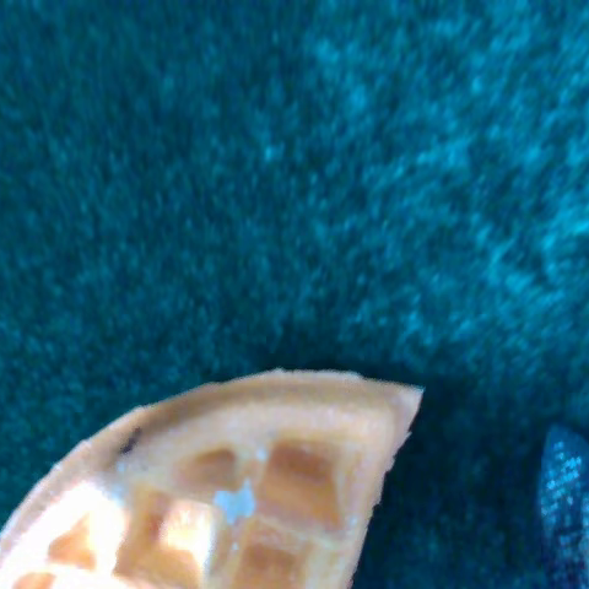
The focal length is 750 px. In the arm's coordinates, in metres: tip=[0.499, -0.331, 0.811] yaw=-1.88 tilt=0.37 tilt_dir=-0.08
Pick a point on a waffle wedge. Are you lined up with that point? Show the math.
Waffle wedge: pixel (216, 503)
Spot straight below the gripper: (250, 439)
Offset right in the image ~ -0.006 m
Offset up in the image ~ -0.013 m
Image right, in the arm's axes = (cos(yaw), sin(yaw)) = (cos(-1.88), sin(-1.88)) = (-0.304, -0.953)
Image up, in the arm's axes = (-sin(yaw), cos(yaw)) = (0.953, -0.304)
Move = offset right * image right + offset up * image up = -0.006 * (-0.304, -0.953) + (-0.013) * (0.953, -0.304) = (-0.011, 0.010) m
Target = tip + move = (0.499, -0.331) + (-0.011, 0.010) = (0.488, -0.321) m
Distance to move = sqrt((-0.011)**2 + 0.010**2) = 0.015 m
Lined up (within 0.02 m)? 0.015 < 0.02, so yes
